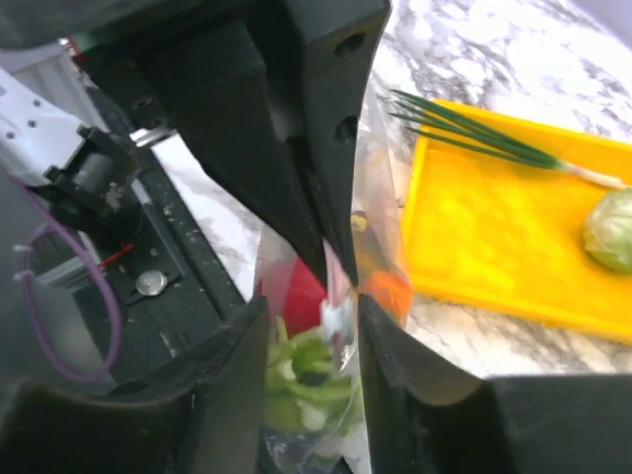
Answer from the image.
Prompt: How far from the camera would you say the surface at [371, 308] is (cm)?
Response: 12.9cm

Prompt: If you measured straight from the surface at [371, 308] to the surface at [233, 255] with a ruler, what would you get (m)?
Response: 0.394m

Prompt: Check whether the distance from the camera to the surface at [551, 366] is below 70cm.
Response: yep

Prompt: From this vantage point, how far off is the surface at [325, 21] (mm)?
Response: 89mm

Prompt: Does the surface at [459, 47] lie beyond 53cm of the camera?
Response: yep

